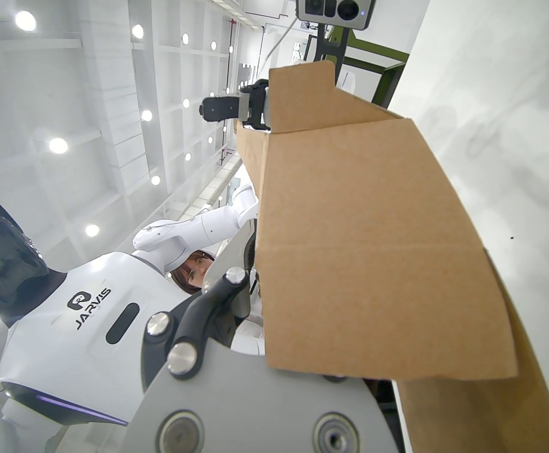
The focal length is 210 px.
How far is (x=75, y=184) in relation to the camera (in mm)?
3427

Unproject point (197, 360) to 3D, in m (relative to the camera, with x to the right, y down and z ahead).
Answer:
(-0.020, 0.041, 0.055)

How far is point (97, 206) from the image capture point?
375.7 centimetres

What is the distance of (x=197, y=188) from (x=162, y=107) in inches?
94.44

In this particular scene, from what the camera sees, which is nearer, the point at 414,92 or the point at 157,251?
the point at 414,92

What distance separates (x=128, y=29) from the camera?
11.224ft

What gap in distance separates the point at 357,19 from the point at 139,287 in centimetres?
48.3

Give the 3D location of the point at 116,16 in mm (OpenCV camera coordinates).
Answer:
(-2681, -3455, 3176)

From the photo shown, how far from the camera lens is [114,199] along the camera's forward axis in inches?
156.26

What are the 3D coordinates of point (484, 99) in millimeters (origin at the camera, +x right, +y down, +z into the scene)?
(273, -147, 232)

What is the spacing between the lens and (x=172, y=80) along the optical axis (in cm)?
441.2

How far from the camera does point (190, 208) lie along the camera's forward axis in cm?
601.7

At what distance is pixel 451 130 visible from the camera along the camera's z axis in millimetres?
282

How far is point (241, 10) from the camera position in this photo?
4.82 metres

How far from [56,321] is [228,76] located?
7.47m

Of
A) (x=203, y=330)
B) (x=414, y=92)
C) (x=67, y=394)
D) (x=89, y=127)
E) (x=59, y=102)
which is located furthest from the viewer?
(x=89, y=127)

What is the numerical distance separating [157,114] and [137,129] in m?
0.52

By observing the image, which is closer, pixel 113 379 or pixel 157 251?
pixel 113 379

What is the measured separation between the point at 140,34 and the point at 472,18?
17.680ft

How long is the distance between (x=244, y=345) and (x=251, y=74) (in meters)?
7.29

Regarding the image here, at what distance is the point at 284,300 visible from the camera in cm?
5.8

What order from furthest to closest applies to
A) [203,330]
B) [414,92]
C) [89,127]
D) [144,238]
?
[89,127] → [144,238] → [414,92] → [203,330]

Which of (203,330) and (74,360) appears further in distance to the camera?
(74,360)
